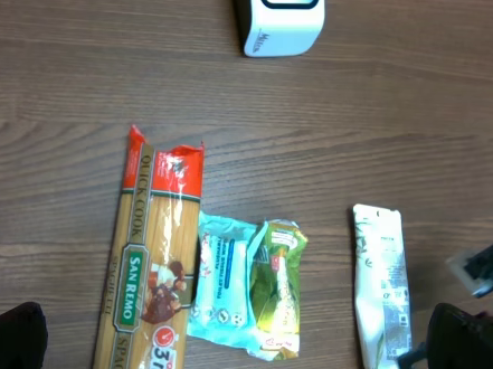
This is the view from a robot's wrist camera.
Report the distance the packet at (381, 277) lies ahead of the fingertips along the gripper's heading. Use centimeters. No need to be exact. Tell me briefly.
It's 26 centimeters.
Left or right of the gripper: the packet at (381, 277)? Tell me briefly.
Looks like right.
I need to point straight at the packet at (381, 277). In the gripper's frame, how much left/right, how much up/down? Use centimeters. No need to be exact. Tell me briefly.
Move 17 centimeters to the right and 20 centimeters down.
